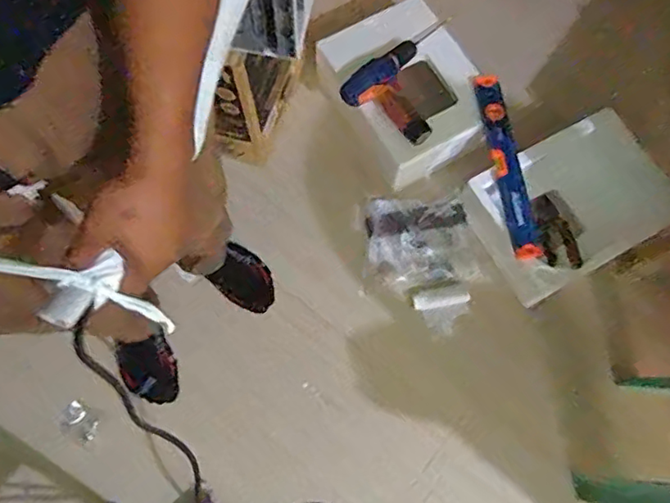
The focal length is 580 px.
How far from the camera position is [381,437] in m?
1.17

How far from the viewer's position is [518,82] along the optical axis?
1482 millimetres

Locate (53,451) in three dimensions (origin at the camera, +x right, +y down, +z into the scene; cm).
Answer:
(-56.6, 40.3, 116.4)

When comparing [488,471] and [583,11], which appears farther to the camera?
[583,11]

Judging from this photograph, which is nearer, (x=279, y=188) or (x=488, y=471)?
(x=488, y=471)

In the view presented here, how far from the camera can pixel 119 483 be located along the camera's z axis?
113.0 cm

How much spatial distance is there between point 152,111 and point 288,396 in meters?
0.84

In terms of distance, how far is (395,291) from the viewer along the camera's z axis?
1.23 meters

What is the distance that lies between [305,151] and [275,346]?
0.44 metres

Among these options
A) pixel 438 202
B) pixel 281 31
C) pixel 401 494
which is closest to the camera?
pixel 281 31

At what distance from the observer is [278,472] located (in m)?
1.13

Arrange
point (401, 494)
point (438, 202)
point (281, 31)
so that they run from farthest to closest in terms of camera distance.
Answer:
1. point (438, 202)
2. point (401, 494)
3. point (281, 31)

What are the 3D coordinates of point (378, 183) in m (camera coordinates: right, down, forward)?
(0.094, -0.149, 1.264)

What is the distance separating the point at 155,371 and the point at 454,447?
61.9cm

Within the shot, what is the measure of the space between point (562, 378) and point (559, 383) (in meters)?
0.01

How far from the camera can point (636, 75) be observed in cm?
121.3

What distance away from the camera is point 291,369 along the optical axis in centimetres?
120.5

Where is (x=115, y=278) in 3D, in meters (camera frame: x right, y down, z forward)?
(-0.193, 0.024, 0.508)

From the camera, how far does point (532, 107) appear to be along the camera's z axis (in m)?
1.46

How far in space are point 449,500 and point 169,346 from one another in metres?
0.64

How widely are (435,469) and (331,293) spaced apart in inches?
16.31

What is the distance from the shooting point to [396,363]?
3.951 feet

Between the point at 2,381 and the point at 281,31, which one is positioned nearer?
the point at 281,31
